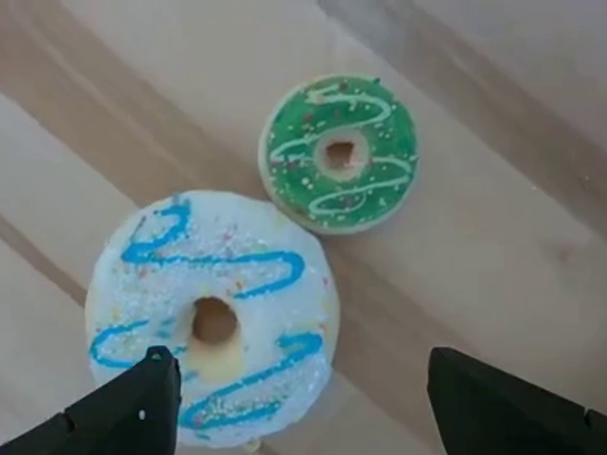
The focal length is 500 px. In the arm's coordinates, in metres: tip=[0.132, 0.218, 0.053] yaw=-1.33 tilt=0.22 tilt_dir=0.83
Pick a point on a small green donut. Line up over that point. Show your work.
Small green donut: at (339, 151)
Going straight down, the gripper lands at: (308, 329)
Error right in the picture ≈ 0.008 m
Error up in the picture ≈ 0.050 m
Picture right, in the arm's axes = (cos(yaw), sin(yaw)) = (cos(-1.33), sin(-1.33)) = (0.238, -0.971)
Picture up, in the arm's axes = (-sin(yaw), cos(yaw)) = (0.971, 0.238)
Move = error right × picture right + error up × picture up = 0.008 × (0.238, -0.971) + 0.050 × (0.971, 0.238) = (0.050, 0.004) m
New position = tip + move = (0.132, 0.218) + (0.050, 0.004) = (0.182, 0.222) m
Distance to move = √(0.050² + 0.004²) = 0.050 m
Already lined up (within 0.02 m)? 0.050 ≥ 0.02, so no
